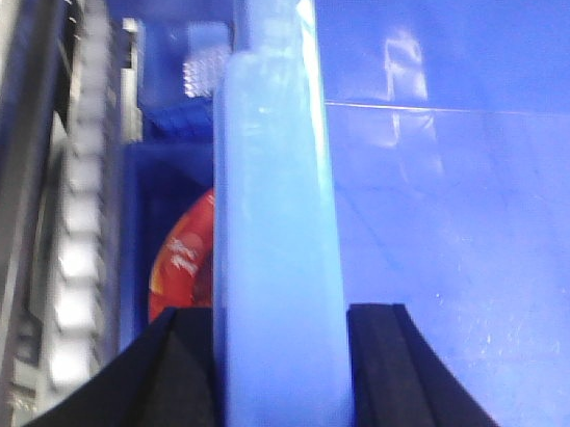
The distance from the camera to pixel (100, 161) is 16.8 inches.
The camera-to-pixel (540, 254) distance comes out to 12.1 inches.
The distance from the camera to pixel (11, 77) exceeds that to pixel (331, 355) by 12.6 inches.
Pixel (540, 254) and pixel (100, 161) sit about 13.1 inches from each other.
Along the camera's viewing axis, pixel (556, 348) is 11.4 inches out.
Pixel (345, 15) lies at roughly 10.6 inches from the camera.
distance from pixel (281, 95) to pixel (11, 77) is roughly 15.1 inches
